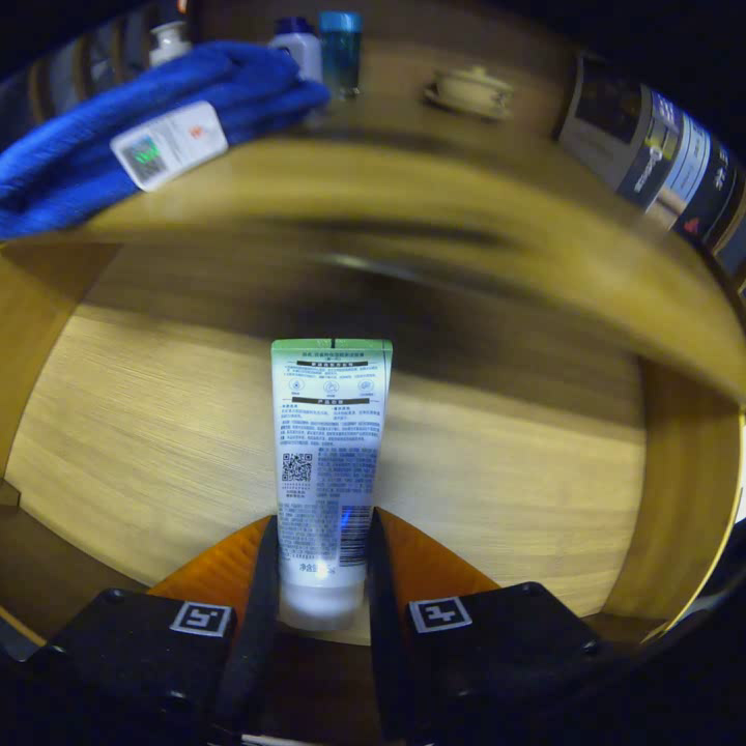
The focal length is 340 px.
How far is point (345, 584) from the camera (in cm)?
11.0
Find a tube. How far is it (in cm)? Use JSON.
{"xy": [332, 457], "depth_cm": 10.9}
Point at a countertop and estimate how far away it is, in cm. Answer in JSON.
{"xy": [438, 217], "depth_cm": 11.7}
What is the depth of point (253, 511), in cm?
16.3
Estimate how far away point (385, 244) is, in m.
0.108
